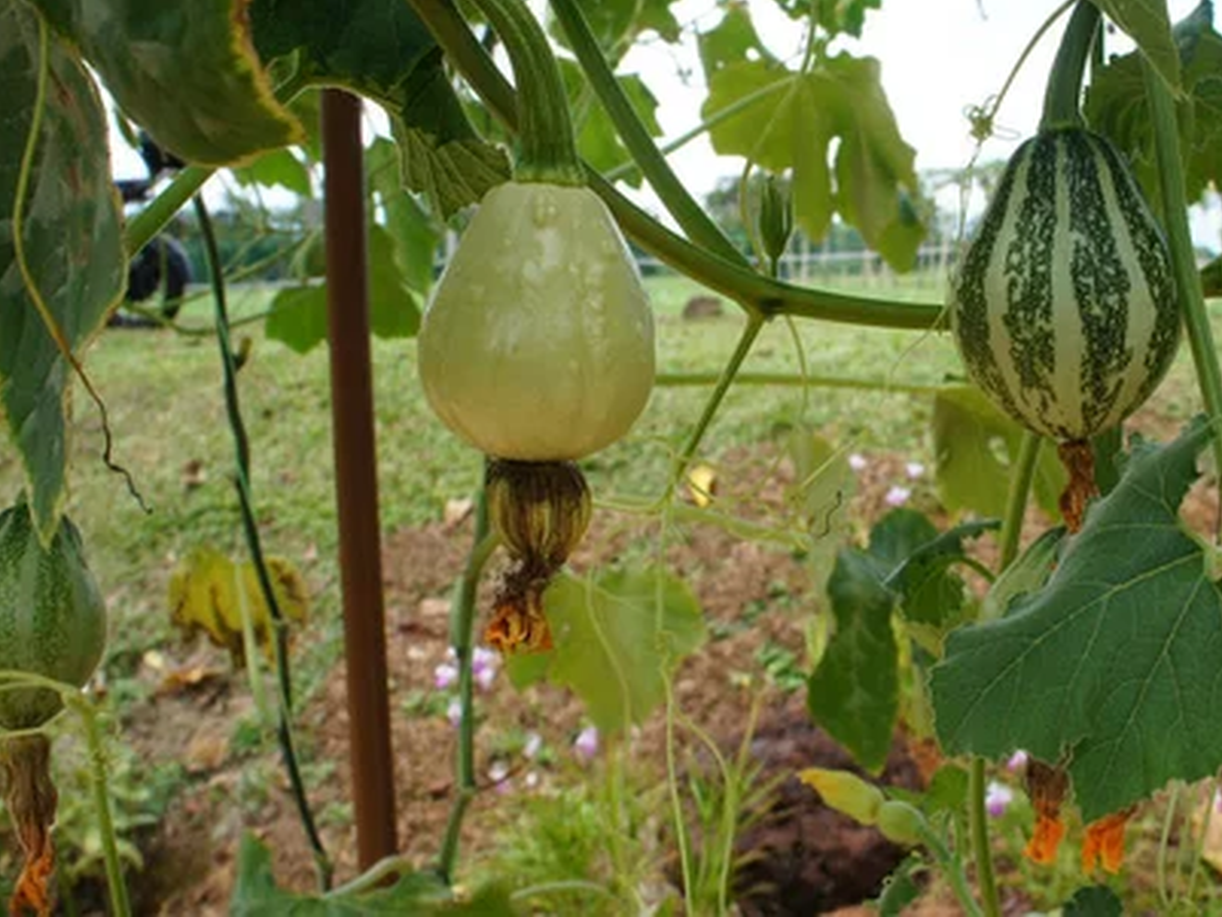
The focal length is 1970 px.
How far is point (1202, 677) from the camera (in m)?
0.53
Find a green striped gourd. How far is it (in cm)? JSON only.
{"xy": [1068, 290], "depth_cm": 62.4}
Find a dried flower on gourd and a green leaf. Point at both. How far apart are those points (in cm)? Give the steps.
Dried flower on gourd: pixel (531, 543), depth ≈ 55.8 cm
Green leaf: pixel (1147, 653), depth ≈ 53.6 cm
Difference across the image ≈ 17.4 cm
Depth difference = 55.8 - 53.6 = 2.2 cm
Total distance = sqrt(difference across the image^2 + depth difference^2) = sqrt(17.4^2 + 2.2^2) = 17.5 cm
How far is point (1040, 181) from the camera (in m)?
0.65
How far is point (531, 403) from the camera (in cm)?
52.8
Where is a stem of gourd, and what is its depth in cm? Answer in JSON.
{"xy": [1202, 324], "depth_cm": 58.1}
